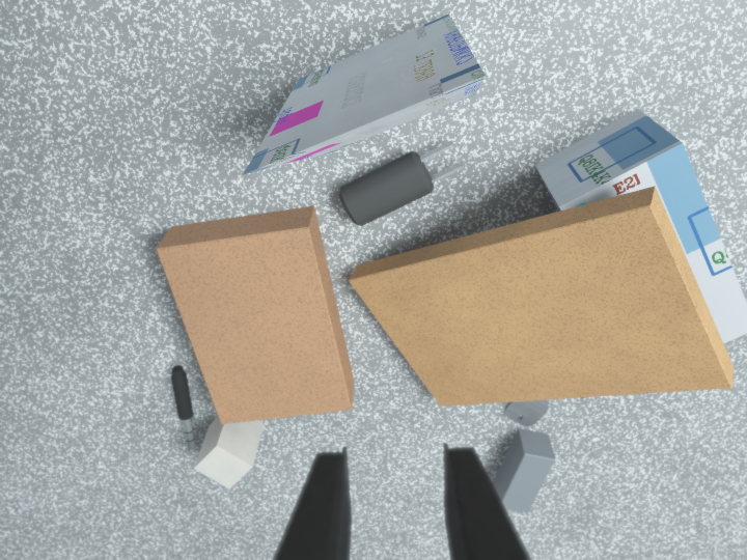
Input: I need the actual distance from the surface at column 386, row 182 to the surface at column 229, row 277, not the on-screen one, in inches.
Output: 3.9 in
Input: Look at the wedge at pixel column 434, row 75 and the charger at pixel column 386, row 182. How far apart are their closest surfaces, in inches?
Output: 0.6 in
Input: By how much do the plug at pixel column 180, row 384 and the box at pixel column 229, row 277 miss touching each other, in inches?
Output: 0.9 in
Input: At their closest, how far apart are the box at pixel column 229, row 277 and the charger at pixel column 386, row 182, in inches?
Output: 0.7 in
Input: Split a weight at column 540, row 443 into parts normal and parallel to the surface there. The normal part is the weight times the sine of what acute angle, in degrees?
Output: 0 deg
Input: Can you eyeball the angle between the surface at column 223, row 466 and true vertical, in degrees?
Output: 90 deg
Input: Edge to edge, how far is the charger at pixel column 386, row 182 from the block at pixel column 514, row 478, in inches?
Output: 7.3 in
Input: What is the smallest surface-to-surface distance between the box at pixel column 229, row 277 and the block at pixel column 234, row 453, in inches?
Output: 0.3 in
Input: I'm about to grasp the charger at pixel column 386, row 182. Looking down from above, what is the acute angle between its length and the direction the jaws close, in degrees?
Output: 25 deg
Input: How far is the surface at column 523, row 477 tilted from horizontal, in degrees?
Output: 0 deg
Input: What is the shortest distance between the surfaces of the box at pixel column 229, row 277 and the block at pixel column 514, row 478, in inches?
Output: 4.6 in
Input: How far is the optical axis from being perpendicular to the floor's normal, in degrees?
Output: 60 deg
